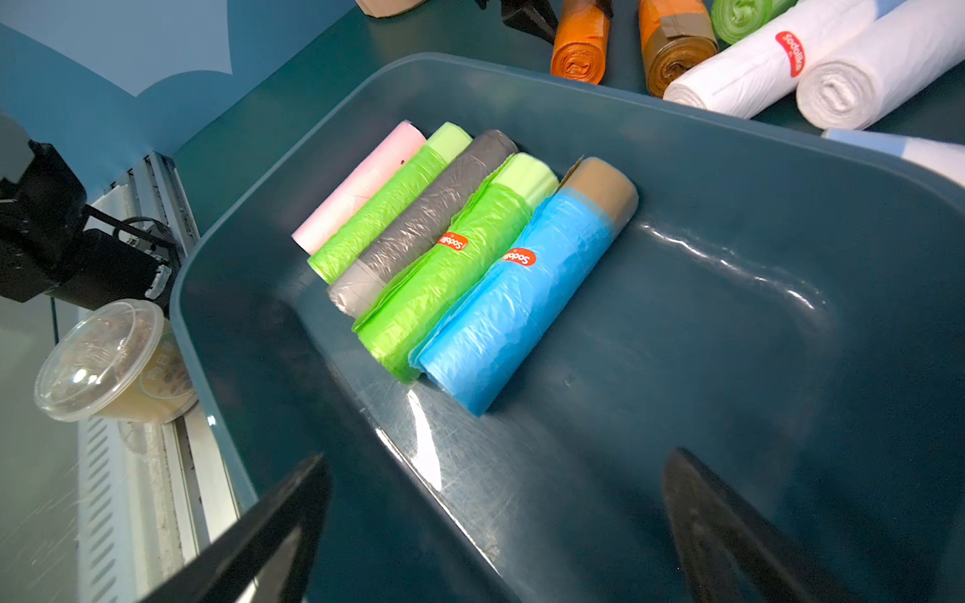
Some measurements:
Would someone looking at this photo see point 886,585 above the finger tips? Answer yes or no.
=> No.
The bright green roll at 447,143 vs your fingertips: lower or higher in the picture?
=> The bright green roll at 447,143 is higher in the picture.
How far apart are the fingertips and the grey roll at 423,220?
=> Distance is 16.5 centimeters.
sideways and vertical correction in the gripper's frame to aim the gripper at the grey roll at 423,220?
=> To center the grey roll at 423,220 on the tool axis, the gripper moves 4.5 centimeters left and 2.5 centimeters up.
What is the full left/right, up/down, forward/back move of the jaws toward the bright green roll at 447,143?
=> 3.3 centimeters left, 6.4 centimeters up and 21.9 centimeters forward in the hand's frame.
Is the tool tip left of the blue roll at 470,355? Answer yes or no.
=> no
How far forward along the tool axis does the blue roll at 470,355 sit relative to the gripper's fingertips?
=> Around 7.4 centimeters to go.
